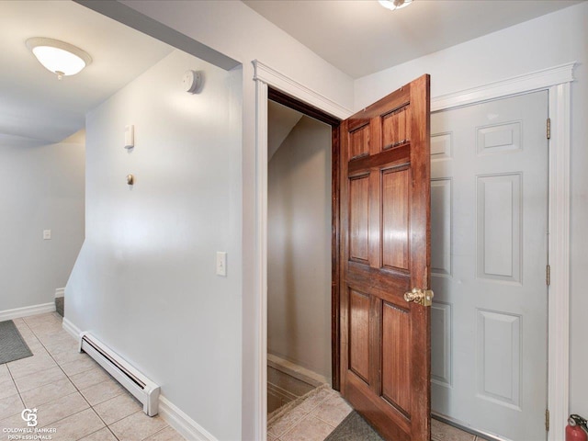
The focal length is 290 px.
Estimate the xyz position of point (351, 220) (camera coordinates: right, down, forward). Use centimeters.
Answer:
(40, 0, 203)

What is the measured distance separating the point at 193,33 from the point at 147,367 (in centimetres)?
215

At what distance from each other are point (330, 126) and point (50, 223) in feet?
14.0

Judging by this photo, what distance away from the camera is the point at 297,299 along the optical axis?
274 cm

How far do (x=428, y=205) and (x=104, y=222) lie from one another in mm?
2752

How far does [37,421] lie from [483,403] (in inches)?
109

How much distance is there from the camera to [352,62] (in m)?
2.00

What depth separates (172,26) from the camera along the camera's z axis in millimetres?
1186

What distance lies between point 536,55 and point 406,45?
2.23 feet

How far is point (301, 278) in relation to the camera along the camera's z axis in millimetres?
2699

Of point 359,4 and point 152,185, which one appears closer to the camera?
point 359,4

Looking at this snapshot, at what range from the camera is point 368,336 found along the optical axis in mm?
1863

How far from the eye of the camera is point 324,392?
2.22 meters

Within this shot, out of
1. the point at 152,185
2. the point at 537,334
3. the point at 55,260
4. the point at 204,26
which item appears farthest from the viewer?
the point at 55,260

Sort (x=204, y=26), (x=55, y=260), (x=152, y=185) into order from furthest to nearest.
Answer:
(x=55, y=260)
(x=152, y=185)
(x=204, y=26)

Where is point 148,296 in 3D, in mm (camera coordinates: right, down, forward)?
(-1049, 546, 2119)

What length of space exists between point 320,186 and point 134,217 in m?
1.50

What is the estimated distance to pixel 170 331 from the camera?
6.29ft

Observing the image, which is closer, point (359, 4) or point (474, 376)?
point (359, 4)

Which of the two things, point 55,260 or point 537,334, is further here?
point 55,260

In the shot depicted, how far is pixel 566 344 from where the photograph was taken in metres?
1.48

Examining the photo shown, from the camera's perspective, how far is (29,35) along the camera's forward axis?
1.70 meters

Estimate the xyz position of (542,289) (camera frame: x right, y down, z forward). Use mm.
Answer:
(1327, 370, 1570)
